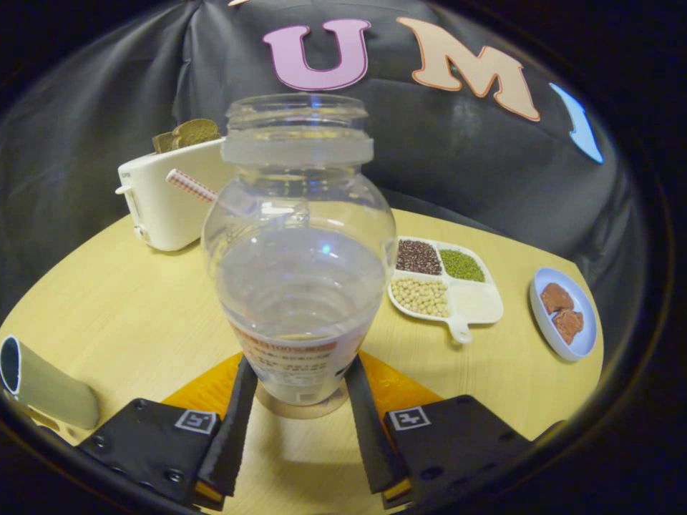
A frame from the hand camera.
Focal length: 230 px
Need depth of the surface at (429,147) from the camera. 472 millimeters.
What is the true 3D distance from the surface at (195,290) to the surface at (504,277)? 417 millimeters.
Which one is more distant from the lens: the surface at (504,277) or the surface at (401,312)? The surface at (504,277).
